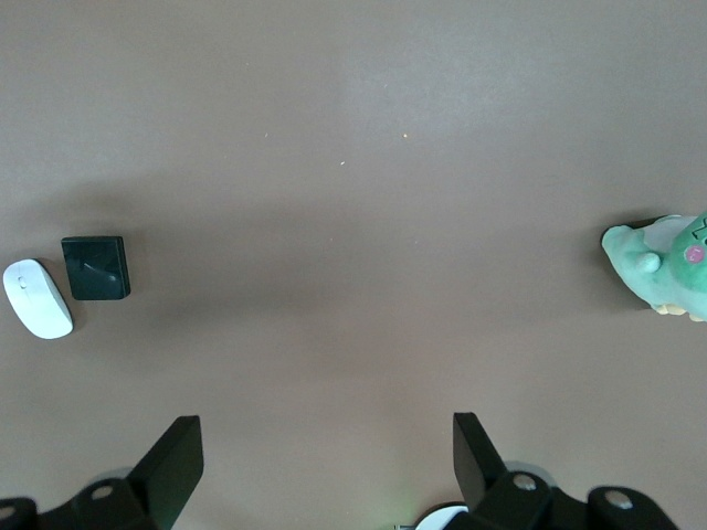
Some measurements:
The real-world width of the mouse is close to 62 mm.
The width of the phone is 76 mm.
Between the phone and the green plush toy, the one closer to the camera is the green plush toy.
